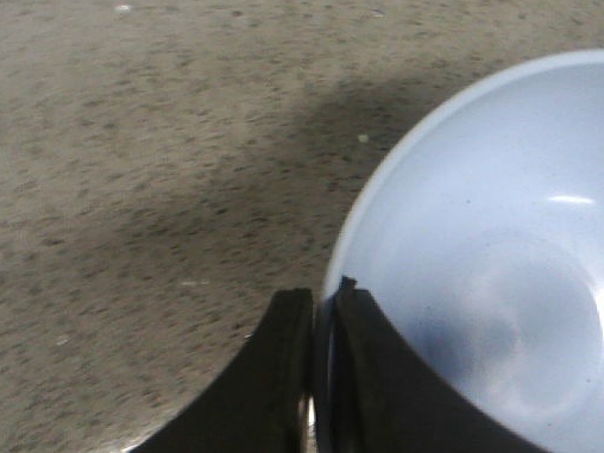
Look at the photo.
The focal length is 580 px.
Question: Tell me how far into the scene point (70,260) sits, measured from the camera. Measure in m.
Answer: Approx. 0.24 m.

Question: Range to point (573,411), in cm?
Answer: Approx. 17 cm.

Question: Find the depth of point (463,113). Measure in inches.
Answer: Approx. 5 in.

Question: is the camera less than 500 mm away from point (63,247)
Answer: Yes.

